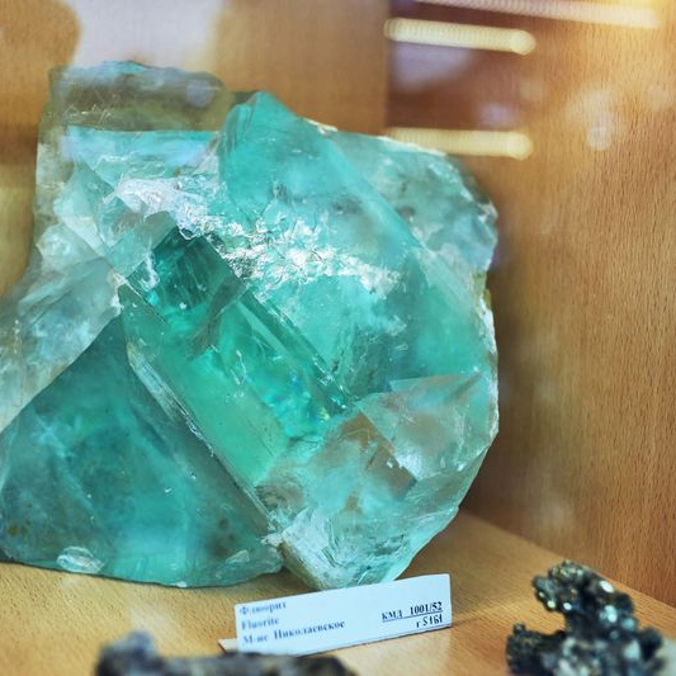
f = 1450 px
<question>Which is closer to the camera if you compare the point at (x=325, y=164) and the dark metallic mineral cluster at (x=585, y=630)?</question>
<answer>The dark metallic mineral cluster at (x=585, y=630).</answer>
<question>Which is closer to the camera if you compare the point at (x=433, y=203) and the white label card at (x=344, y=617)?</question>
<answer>The white label card at (x=344, y=617).</answer>
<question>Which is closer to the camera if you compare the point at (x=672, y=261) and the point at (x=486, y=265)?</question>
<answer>The point at (x=672, y=261).</answer>
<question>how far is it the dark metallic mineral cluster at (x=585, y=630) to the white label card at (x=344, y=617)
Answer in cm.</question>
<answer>8cm.</answer>
